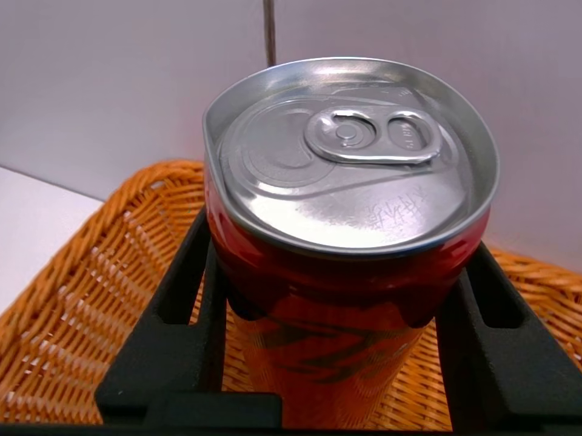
(1) Less than 0.1 m from the camera: is that where the spot at pixel x=119, y=47 is? Answer yes or no.
Solution: No
(2) So how far is the spot at pixel x=141, y=157 from the spot at pixel x=119, y=47? Measure in m.
Solution: 0.085
(3) Which is further off, the spot at pixel x=69, y=251 or the spot at pixel x=511, y=396?
Solution: spot at pixel x=69, y=251
(4) How much further away from here is the spot at pixel x=185, y=96 than the spot at pixel x=471, y=346? Measure in m.
Solution: 0.140
(5) How far from the camera would you say the spot at pixel x=94, y=191 is? Measure in m.
Solution: 0.343
(6) What's the length of the vector from the spot at pixel x=185, y=96 to the spot at pixel x=94, y=191? Measure in m.
Solution: 0.173
